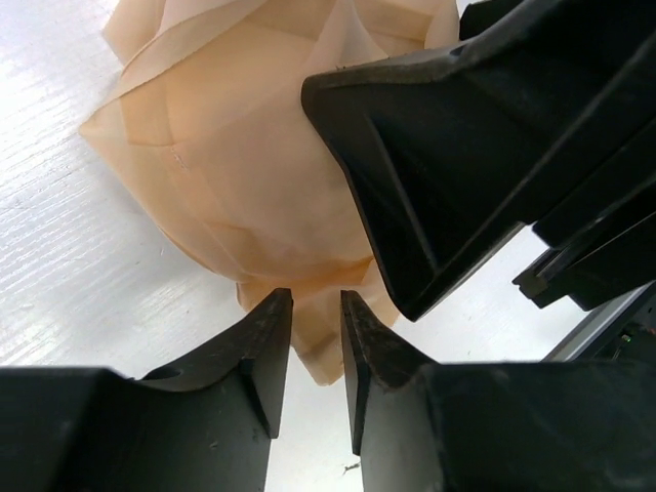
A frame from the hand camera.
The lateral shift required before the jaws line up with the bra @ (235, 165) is 0.026 m left.
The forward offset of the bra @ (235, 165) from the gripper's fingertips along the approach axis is 0.026 m.
